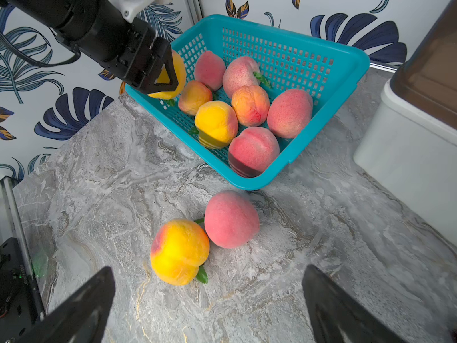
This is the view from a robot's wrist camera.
Would the green leaf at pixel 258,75 lead if the pink peach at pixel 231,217 and the green leaf got reeled in toward the camera together? Answer: no
Poking the teal basket at pixel 313,65 so it moves away from the image's vertical centre line: right or left side? Answer: left
If the pink peach and the green leaf were lined up directly in front of the lens without changing how far each is from it, which would be at least partly hidden, the green leaf or the pink peach? Answer: the green leaf
As the wrist camera sees it, which direction, left or right, takes the gripper away from contact with the green leaf? Answer: left
To approach the teal basket at pixel 313,65, should a gripper at the image's centre head left or right in the picture? Answer: right
